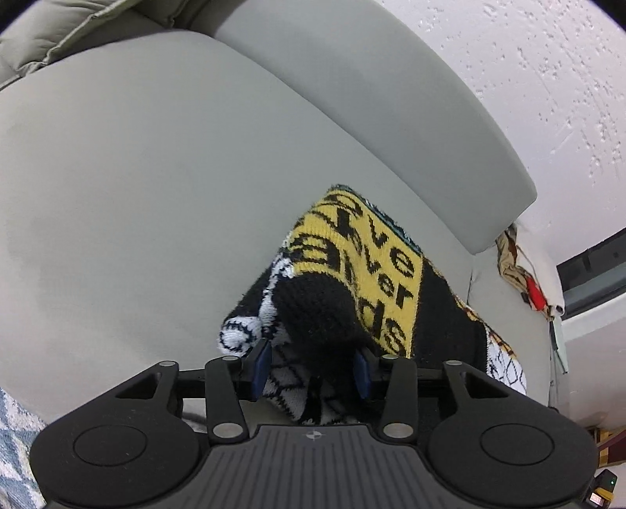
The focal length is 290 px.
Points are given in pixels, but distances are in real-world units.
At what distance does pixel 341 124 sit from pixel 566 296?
1.223 metres

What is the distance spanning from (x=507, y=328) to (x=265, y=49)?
28.08 inches

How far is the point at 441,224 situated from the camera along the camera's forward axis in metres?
0.572

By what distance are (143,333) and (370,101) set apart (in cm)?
52.1

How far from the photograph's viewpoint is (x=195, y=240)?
0.754 feet

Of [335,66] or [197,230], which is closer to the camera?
[197,230]

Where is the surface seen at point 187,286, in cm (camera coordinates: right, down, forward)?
(-10.1, 0.8, 20.9)

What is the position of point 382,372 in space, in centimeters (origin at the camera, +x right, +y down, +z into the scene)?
(2.4, 3.6, 10.4)

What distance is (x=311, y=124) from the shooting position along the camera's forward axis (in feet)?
1.417

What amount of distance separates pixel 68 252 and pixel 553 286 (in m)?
0.830

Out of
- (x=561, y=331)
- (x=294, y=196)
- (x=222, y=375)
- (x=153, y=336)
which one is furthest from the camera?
(x=561, y=331)

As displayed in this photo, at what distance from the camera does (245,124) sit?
334mm

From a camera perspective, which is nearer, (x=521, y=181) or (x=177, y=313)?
(x=177, y=313)

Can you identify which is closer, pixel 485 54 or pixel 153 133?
pixel 153 133

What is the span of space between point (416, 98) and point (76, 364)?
2.025 feet

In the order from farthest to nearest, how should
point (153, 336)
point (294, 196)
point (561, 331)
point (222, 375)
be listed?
point (561, 331), point (294, 196), point (153, 336), point (222, 375)

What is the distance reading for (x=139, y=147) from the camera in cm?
22.7

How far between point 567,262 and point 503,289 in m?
0.593

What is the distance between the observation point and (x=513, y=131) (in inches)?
20.71

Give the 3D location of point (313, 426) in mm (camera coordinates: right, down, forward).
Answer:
(-1, 36, 62)

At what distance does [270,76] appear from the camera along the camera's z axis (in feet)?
1.436

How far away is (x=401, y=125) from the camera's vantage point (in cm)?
49.0

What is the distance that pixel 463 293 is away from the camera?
505 mm
